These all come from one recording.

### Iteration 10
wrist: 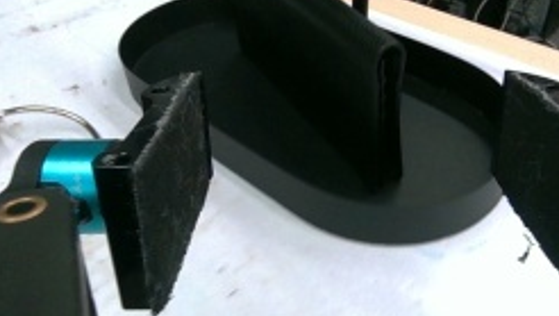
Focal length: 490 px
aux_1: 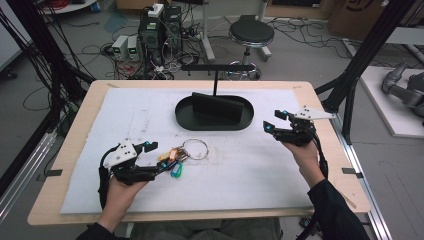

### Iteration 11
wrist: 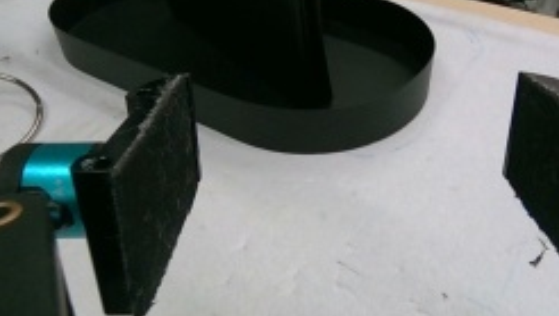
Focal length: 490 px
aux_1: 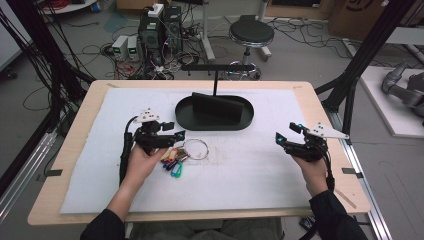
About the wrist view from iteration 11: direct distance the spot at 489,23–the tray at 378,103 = 18.6 cm
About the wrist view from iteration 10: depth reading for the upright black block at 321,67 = 26.9 cm
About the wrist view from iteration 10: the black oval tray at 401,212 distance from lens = 22.8 cm
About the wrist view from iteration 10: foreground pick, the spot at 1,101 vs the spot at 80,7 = the spot at 1,101
